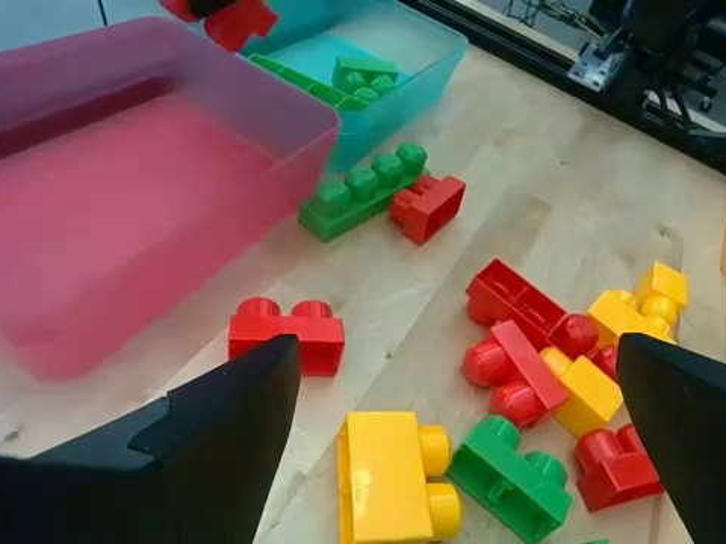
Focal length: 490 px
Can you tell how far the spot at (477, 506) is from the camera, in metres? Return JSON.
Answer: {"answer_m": 0.270}
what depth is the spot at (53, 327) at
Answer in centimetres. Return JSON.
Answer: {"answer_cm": 23.1}
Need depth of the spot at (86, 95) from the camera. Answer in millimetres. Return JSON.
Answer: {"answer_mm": 395}
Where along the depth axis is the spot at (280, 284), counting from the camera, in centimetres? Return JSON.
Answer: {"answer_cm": 34.6}
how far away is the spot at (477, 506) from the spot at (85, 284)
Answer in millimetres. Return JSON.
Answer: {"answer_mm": 268}
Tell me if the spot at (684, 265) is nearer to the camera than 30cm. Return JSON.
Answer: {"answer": false}
